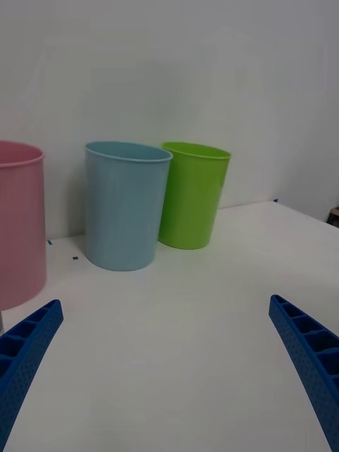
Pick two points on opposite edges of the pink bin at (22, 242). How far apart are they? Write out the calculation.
Real span ≈ 25.3 cm
Edge pixels: (22, 144), (22, 302)
Apparent span = 302 - 144 = 158 px
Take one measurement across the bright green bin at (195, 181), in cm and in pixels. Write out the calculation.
Real span ≈ 26.2 cm
Edge pixels: (193, 249), (196, 144)
Apparent span = sqrt((196 - 193)^2 + (249 - 144)^2) = 105 px
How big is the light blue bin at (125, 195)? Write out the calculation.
Real span ≈ 26.5 cm
Edge pixels: (128, 143), (128, 270)
Apparent span = 270 - 143 = 127 px
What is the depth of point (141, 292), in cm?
50.0
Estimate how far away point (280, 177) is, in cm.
102.6
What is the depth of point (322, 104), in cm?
97.1
